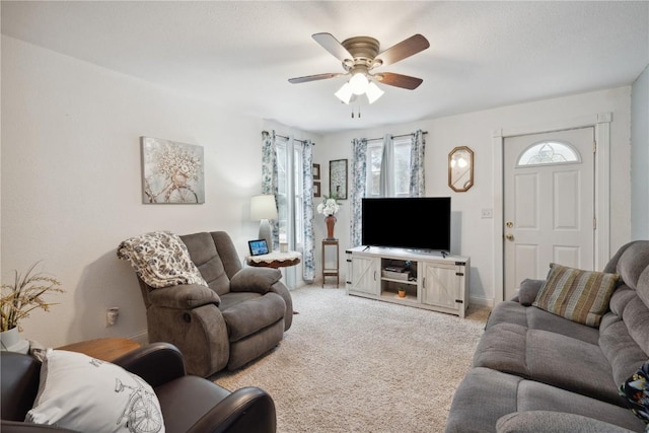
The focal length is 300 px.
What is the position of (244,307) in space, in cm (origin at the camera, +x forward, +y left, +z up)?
(246, 64, -74)

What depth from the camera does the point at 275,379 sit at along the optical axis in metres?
2.28

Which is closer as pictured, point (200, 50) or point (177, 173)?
point (200, 50)

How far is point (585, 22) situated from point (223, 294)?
11.5ft

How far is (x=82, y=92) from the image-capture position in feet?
8.18

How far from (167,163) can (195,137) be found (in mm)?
476

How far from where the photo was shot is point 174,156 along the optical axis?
3.16m

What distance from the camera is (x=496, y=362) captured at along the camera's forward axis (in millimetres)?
1558

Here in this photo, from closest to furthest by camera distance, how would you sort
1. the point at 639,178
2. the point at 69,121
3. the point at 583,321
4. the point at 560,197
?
the point at 583,321
the point at 69,121
the point at 639,178
the point at 560,197

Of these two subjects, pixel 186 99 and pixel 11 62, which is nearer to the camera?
pixel 11 62

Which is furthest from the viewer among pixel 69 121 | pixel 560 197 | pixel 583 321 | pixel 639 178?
pixel 560 197

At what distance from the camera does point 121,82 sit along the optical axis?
2727 millimetres

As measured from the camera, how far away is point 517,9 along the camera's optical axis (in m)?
1.85

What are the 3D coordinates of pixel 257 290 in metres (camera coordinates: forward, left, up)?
(2.96, 0.65, -0.72)

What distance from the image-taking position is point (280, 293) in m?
2.95

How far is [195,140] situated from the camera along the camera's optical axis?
338 cm

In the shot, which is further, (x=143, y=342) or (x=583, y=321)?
(x=143, y=342)

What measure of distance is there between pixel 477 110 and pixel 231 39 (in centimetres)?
309

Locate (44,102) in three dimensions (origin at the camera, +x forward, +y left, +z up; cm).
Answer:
(229, 211, 85)

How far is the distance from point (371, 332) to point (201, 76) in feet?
9.73

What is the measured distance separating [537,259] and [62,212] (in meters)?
4.80

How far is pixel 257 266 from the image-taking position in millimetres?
3504

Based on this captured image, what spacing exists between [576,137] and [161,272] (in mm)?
4401
